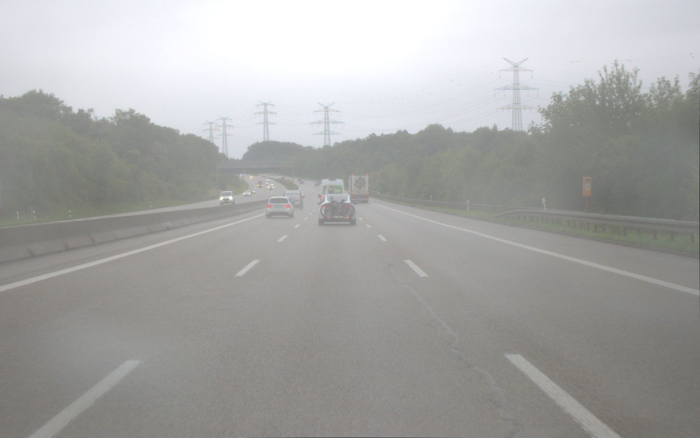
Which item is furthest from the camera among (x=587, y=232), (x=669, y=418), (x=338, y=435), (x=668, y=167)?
(x=668, y=167)

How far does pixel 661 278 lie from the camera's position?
75.9 feet

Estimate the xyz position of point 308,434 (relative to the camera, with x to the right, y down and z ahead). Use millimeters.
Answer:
(-254, 1412, 8061)

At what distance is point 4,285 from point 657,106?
161 feet

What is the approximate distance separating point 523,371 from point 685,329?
419 cm

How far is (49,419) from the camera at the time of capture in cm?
851

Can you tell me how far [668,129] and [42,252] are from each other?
32463mm

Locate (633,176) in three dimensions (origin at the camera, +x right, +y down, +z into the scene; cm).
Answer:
(1356, -182, 5922)

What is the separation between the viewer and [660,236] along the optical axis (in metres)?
38.3

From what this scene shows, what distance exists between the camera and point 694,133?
4899 cm

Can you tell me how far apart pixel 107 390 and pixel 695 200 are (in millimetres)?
44076

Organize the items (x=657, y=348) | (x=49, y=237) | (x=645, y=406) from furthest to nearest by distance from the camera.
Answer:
(x=49, y=237) → (x=657, y=348) → (x=645, y=406)

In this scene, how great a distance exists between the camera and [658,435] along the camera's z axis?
7999mm

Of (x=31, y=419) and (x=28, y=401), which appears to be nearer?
(x=31, y=419)

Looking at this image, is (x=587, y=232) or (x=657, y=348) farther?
(x=587, y=232)

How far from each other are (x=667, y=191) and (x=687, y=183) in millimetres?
1633

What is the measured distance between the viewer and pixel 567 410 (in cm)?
893

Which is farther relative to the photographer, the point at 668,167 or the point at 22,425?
the point at 668,167

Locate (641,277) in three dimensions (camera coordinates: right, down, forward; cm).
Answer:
(549, 118, 2338)

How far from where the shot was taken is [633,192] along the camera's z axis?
59.8m

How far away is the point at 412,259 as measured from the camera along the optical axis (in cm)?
2983

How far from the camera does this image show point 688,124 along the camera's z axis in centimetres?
4929

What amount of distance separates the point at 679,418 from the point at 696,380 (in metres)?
1.96
